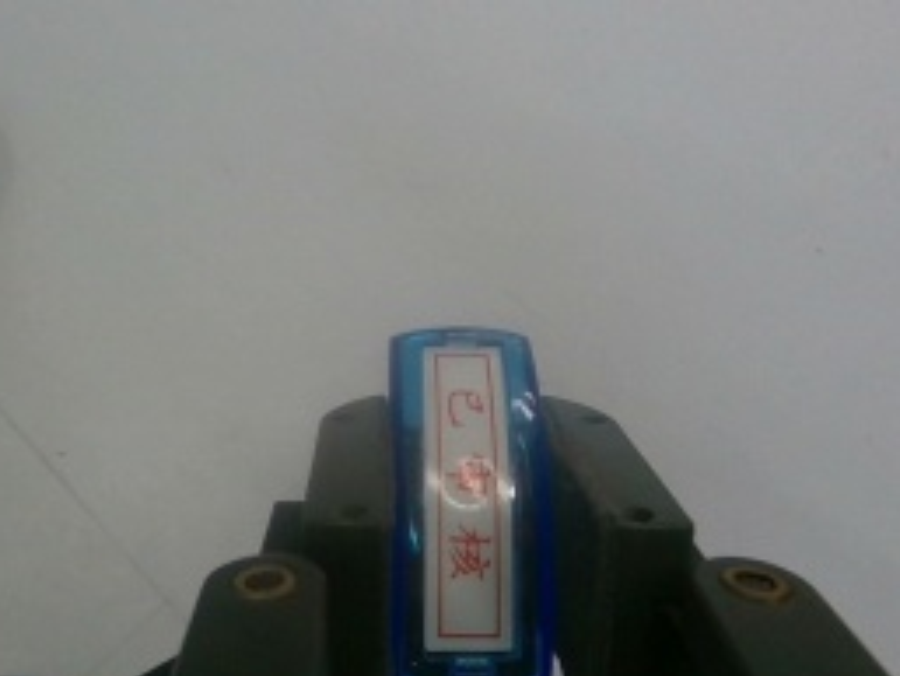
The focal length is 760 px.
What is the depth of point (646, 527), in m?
0.07
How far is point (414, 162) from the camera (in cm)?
21.2
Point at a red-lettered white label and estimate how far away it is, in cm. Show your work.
Pixel: (464, 425)
Opposite edges: (469, 348), (469, 649)
Apparent span = 649 - 348 = 301 px
Actual span: about 3.3 cm
Distance from the camera = focal length * actual span / apparent span = 760 * 3.3 / 301 = 8.3 cm
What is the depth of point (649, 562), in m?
0.07
